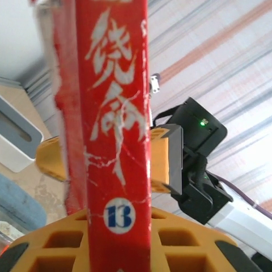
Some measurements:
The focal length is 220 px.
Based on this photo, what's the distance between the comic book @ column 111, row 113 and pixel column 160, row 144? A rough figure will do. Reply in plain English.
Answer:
Pixel column 160, row 144 lies at a distance from the comic book @ column 111, row 113 of about 121 mm.
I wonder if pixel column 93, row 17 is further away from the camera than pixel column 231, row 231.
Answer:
no
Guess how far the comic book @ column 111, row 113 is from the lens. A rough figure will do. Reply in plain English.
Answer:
Looking through the camera, the comic book @ column 111, row 113 is about 46 mm away.
